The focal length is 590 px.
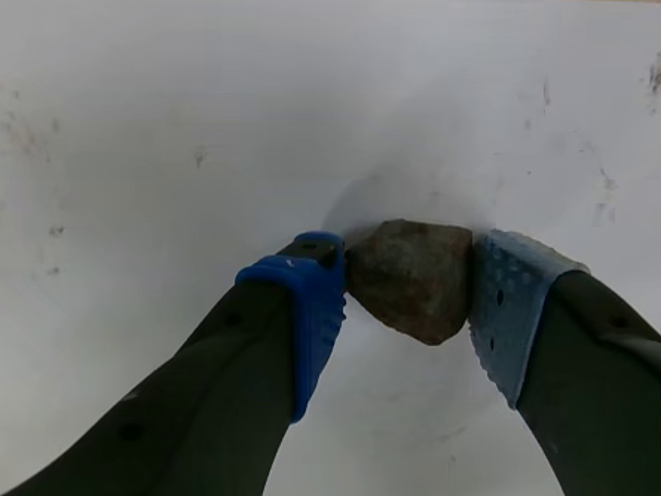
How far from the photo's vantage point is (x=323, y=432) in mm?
141

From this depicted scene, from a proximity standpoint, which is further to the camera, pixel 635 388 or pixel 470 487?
pixel 470 487

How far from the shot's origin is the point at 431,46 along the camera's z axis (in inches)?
3.93

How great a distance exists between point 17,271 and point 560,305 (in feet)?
0.355

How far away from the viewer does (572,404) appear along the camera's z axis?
101mm

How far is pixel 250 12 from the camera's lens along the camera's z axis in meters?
0.099

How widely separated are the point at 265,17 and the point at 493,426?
10.4cm

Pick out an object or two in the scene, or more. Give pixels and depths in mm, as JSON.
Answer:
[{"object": "brownish stone", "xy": [412, 278], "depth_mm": 124}, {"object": "white paper", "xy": [177, 118], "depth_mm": 107}]

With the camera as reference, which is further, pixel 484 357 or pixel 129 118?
pixel 484 357

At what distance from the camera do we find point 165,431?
7.7 cm

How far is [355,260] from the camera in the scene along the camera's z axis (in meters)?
0.123

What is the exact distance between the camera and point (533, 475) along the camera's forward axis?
146 mm

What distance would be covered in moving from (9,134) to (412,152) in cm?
7.4

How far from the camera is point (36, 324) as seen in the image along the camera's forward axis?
0.130 m

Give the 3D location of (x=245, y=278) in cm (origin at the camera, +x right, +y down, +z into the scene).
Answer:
(-1.6, 0.6, 11.5)

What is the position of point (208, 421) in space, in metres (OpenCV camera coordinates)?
(-0.017, 0.025, 0.083)

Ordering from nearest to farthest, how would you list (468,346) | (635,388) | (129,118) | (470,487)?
(635,388) → (129,118) → (468,346) → (470,487)

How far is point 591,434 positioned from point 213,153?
0.273 feet
